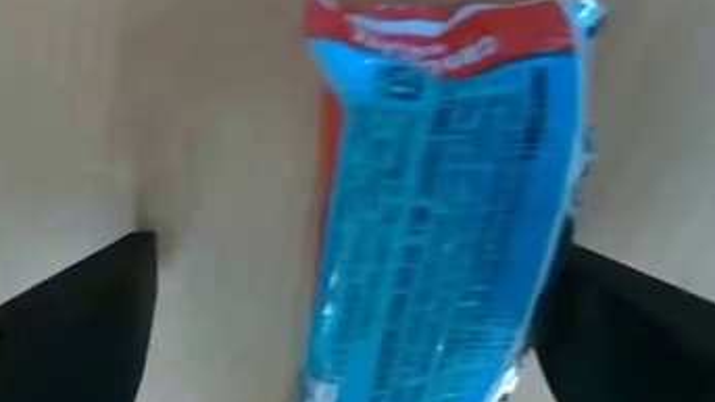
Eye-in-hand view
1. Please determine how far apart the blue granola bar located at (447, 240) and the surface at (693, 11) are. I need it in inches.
Approximately 1.8 in.
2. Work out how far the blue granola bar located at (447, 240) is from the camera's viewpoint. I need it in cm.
Approximately 9.2 cm.
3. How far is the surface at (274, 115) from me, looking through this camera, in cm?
Approximately 9.5 cm.
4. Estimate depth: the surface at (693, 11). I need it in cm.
Approximately 9.6 cm.
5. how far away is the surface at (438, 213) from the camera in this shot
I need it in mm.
Approximately 90 mm.
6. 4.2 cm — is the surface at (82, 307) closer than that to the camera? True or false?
False.
